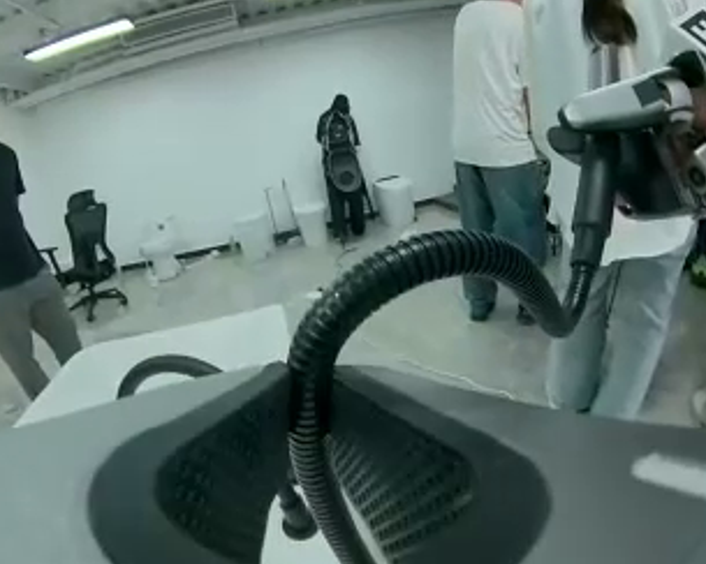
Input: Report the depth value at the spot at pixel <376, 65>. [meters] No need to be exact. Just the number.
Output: 3.8
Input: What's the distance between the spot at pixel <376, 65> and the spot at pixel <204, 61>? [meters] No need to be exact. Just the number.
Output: 2.1
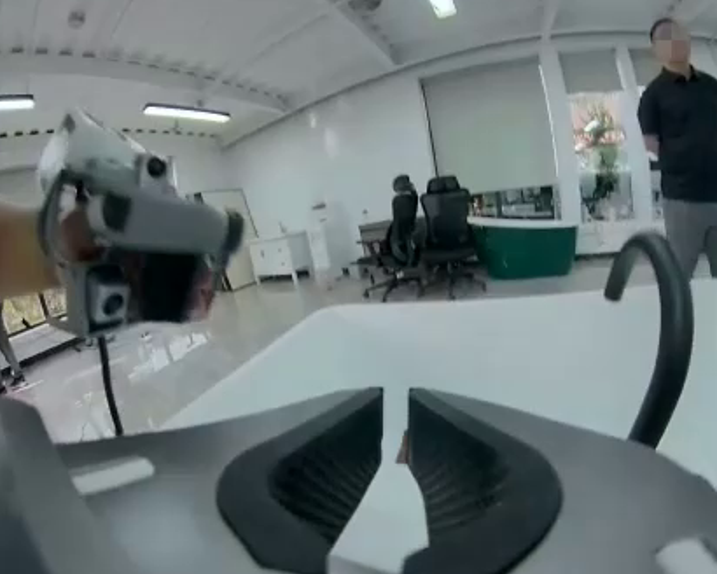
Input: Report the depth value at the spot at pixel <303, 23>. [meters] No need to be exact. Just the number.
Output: 1.9
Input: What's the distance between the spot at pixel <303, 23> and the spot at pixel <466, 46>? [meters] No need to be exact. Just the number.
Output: 1.8
